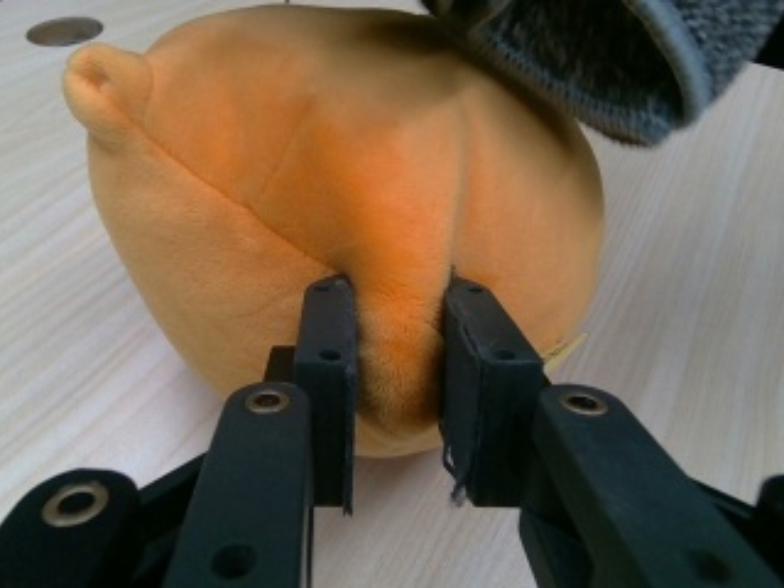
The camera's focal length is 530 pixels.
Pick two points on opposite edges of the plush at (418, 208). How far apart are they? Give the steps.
Actual size ≈ 11.7 cm
Endpoints: (134, 277), (596, 165)
Size in pixels = √((596 - 134)² + (277 - 165)²) = 475 px
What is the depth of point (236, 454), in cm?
6.0
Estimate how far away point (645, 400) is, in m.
0.18
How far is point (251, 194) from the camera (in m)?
0.10
